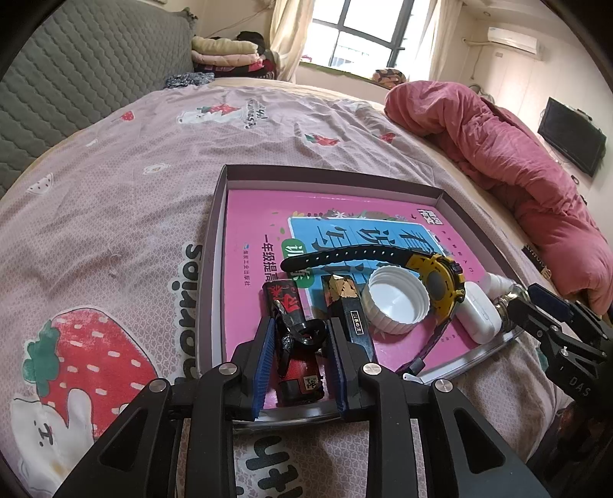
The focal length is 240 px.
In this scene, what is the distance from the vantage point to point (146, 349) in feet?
0.36

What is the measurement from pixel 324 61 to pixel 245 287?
3662 millimetres

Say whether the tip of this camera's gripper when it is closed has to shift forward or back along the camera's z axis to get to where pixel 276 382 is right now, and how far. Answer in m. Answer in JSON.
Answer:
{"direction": "back", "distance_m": 0.018}

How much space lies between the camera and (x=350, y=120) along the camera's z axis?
1.974 feet

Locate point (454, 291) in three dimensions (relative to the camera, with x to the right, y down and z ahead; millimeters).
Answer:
(110, 21, 145)

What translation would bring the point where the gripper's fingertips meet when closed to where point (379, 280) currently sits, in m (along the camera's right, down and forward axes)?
(0.055, -0.022, 0.032)

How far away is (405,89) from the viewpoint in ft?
2.46

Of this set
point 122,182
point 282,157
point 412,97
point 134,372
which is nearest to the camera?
point 134,372

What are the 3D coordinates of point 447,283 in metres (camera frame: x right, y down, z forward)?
(0.107, 0.015, 0.151)

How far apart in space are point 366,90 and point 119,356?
319.7cm

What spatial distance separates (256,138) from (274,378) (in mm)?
370

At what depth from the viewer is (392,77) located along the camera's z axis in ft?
6.88

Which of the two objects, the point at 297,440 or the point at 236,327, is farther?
the point at 236,327

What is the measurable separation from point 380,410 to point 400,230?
21.8 centimetres

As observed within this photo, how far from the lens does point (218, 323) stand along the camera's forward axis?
0.424 ft

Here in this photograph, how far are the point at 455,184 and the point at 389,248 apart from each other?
0.36 m

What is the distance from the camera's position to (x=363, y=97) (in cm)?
233.5

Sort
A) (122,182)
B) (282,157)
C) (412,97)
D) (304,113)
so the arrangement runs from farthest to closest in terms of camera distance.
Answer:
(412,97) → (304,113) → (282,157) → (122,182)

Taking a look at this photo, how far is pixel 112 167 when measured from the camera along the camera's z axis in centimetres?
22.6

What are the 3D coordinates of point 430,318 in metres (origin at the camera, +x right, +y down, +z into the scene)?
(0.101, 0.044, 0.164)

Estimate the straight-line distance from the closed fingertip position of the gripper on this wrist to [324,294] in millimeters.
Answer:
34

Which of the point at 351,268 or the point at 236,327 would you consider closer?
the point at 236,327

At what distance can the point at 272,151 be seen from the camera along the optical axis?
0.34 metres

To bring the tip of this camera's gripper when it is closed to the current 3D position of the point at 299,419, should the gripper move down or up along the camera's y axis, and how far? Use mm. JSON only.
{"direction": "down", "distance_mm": 30}

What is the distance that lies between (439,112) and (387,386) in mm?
940

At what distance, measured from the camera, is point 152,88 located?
68.9cm

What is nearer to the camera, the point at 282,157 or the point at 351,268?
the point at 351,268
